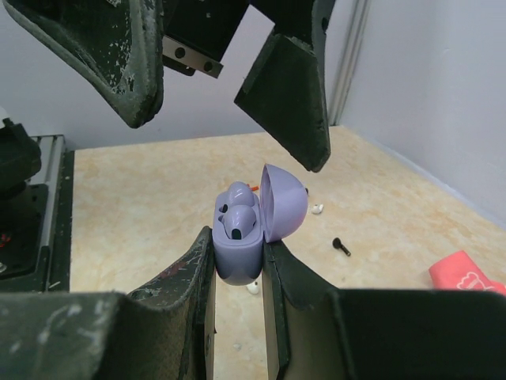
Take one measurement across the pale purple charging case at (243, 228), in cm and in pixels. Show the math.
Real span: about 4.7 cm
Edge pixels: (216, 263), (289, 173)
Span in pixels = sqrt((289 - 216)^2 + (263 - 173)^2) = 116 px
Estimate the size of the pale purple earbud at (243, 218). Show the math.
Real span: about 1.3 cm
Edge pixels: (224, 228), (255, 213)
Span in pixels = sqrt((255 - 224)^2 + (228 - 213)^2) = 34 px
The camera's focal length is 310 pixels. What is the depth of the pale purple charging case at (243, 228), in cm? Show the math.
Depth = focal length * real span / span in pixels = 310 * 4.7 / 116 = 12.6 cm
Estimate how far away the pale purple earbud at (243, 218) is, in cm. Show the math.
Depth = focal length * real span / span in pixels = 310 * 1.3 / 34 = 11.9 cm
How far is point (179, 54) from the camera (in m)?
0.165
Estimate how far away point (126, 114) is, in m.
0.082
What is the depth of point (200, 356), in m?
0.086
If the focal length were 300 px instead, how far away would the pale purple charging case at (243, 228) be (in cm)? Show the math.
Depth = focal length * real span / span in pixels = 300 * 4.7 / 116 = 12.2 cm
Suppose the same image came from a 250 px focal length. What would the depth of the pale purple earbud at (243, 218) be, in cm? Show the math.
Depth = focal length * real span / span in pixels = 250 * 1.3 / 34 = 9.6 cm
